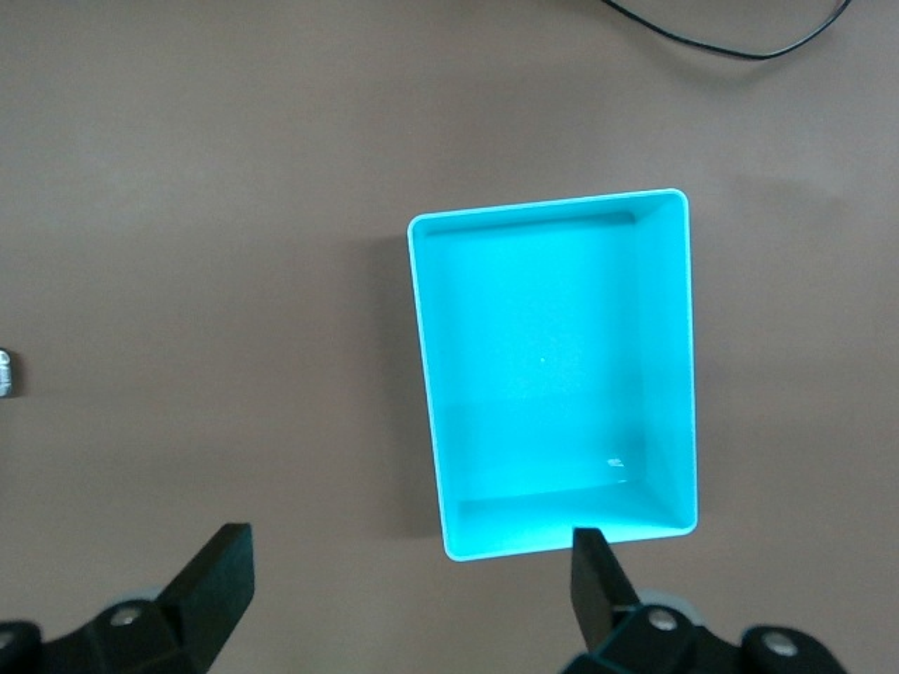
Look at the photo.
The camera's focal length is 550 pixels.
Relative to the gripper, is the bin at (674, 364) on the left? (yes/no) no
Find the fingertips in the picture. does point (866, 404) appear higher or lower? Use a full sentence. Point (866, 404) is higher in the picture.
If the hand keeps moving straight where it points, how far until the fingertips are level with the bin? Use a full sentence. For the fingertips to be even with the bin, the arm must advance 35.3 centimetres.
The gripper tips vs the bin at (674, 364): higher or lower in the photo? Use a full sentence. The gripper tips are lower in the photo.
